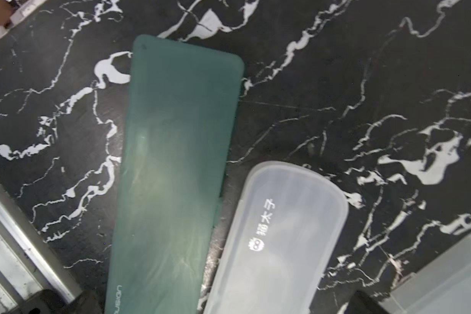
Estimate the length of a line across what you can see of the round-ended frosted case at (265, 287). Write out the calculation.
Physical span ~ 7.4 cm
Opposite edges: (216, 272), (310, 302)
Apparent span = sqrt((310 - 216)**2 + (302 - 272)**2) = 99 px
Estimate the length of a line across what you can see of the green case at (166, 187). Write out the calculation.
Physical span ~ 6.8 cm
Opposite edges: (119, 180), (220, 196)
Apparent span = sqrt((220 - 119)**2 + (196 - 180)**2) = 102 px
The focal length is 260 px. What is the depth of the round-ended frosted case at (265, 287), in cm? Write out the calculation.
Distance from the camera = focal length * physical span / apparent span = 260 * 7.4 / 99 = 19.4 cm
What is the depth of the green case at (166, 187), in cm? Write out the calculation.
Distance from the camera = focal length * physical span / apparent span = 260 * 6.8 / 102 = 17.3 cm
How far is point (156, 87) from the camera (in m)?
0.157
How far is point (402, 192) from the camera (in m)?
0.192
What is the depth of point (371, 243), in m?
0.201
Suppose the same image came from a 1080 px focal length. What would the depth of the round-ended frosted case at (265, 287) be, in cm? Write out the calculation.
Distance from the camera = focal length * physical span / apparent span = 1080 * 7.4 / 99 = 80.7 cm
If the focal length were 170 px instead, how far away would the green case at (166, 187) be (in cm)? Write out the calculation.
Distance from the camera = focal length * physical span / apparent span = 170 * 6.8 / 102 = 11.3 cm
